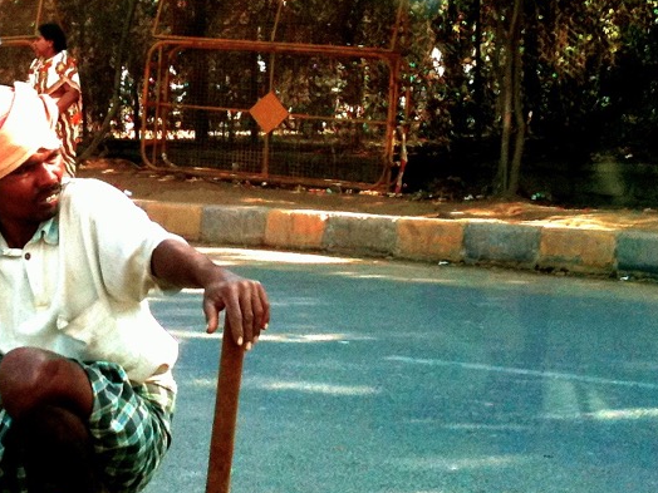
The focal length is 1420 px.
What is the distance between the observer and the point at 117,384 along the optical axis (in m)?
3.46

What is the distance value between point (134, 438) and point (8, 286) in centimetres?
53

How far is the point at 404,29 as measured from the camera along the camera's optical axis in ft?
45.0

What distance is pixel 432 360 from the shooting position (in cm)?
683

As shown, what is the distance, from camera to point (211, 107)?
48.2 ft

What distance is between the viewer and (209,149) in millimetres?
14816

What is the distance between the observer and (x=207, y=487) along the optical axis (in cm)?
318

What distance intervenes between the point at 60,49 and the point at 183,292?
15.6 feet

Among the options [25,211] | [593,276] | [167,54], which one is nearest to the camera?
[25,211]

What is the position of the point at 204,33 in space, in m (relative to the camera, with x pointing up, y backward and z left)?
(2.21, -14.79, 1.30)

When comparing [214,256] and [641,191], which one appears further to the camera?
[641,191]

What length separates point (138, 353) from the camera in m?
3.58

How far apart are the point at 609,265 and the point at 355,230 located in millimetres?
2079

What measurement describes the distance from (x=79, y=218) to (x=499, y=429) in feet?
8.35

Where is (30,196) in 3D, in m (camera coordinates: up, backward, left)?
(0.12, -3.44, 0.73)

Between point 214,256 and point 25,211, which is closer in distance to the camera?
point 25,211

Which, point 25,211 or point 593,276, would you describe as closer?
point 25,211

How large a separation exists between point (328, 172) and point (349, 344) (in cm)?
696

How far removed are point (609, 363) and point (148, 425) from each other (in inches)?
151

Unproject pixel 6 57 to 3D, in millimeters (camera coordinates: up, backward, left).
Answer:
(2099, -15737, 3568)

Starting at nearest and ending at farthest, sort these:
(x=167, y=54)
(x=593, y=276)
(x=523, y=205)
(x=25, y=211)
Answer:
(x=25, y=211) < (x=593, y=276) < (x=523, y=205) < (x=167, y=54)

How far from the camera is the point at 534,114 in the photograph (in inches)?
536

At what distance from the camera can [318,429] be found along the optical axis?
5.46 m
